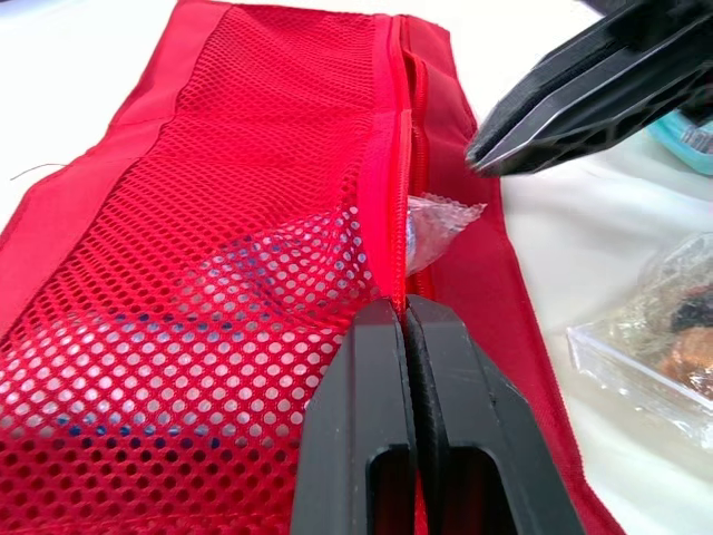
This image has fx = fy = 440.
Q1. Is pixel [614, 230] nearer the camera than pixel [223, 223], or is it the reverse?
A1. pixel [223, 223]

Q2. Is pixel [338, 85] nearer the camera than pixel [677, 448], or is it the reverse?
A2. pixel [677, 448]

Q3. Is pixel [491, 166] nearer the camera than pixel [635, 163], or is it the reverse?
A3. pixel [491, 166]

Q4. What depth does the camera see pixel [693, 480] at, in meters?
A4. 0.116

